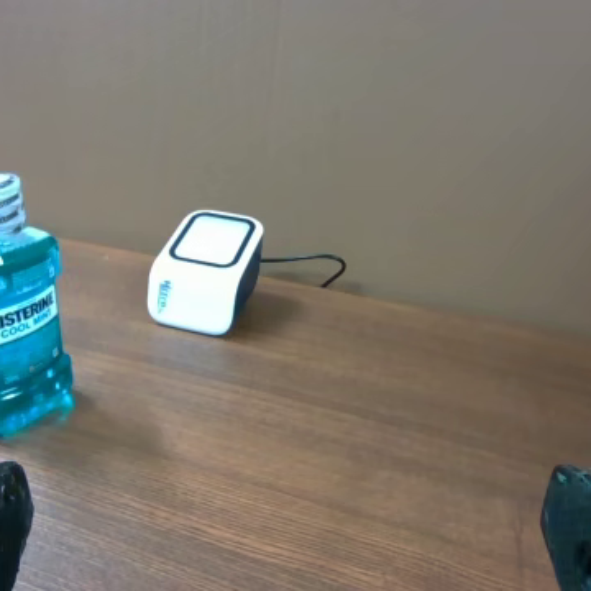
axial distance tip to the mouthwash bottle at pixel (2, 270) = 9.0in
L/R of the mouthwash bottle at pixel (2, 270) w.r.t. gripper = left
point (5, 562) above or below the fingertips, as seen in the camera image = below
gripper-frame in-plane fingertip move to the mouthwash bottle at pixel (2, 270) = left by 6.9in / down by 2.0in
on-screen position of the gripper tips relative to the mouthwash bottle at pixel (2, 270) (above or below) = below
